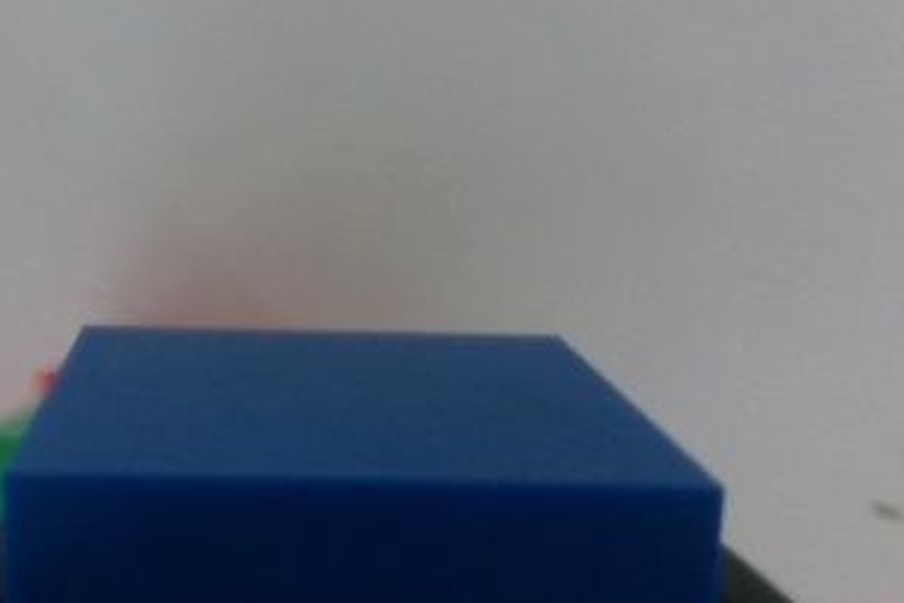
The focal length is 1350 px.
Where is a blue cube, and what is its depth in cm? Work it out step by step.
Location: (362, 532)
Edges: (4, 567), (717, 567)
Apparent size = 717 - 4 = 713 px
Actual size: about 5.4 cm
Depth = focal length * actual size / apparent size = 1350 * 5.4 / 713 = 10.2 cm
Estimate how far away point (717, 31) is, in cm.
28.3
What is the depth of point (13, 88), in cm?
28.3
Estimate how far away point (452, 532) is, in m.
0.105
